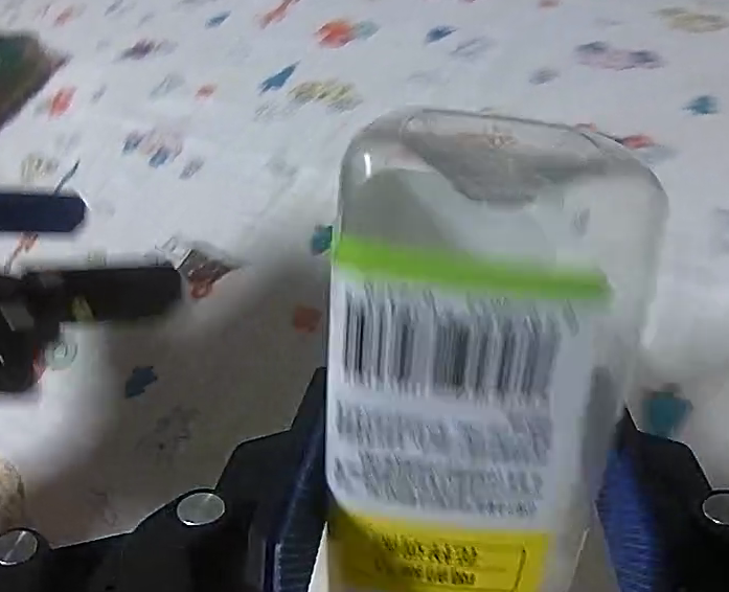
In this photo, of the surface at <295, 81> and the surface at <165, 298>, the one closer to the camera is the surface at <165, 298>.
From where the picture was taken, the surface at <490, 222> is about 3.0 in away.
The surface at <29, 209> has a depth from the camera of 9.1 in.
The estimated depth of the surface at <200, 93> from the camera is 16.2 in.
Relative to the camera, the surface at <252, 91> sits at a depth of 15.7 in.
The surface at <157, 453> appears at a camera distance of 9.7 in.
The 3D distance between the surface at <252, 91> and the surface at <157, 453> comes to 9.7 in.
